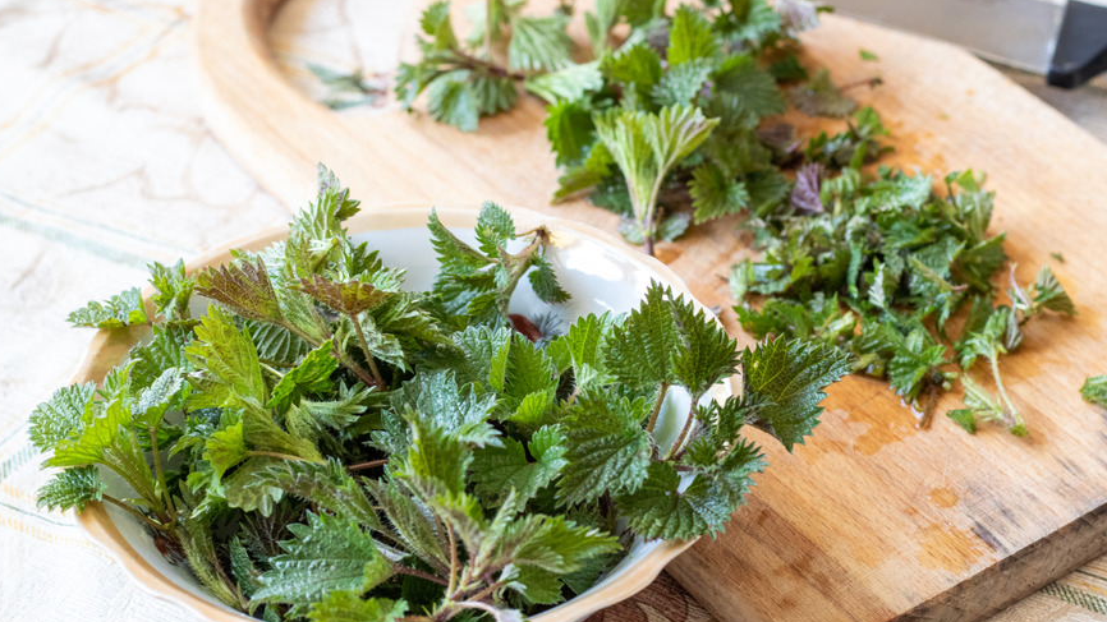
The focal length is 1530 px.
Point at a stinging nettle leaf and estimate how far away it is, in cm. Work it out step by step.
Pixel: (322, 563)
Opposite edges: (258, 583), (376, 547)
Size in pixels = sqrt((376 - 258)^2 + (583 - 547)^2) = 123 px
True size ≈ 3.8 cm
Depth = focal length * true size / size in pixels = 1530 * 3.8 / 123 = 47.3 cm
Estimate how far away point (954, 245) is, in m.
0.673
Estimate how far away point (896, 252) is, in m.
0.674
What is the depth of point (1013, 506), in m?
0.594
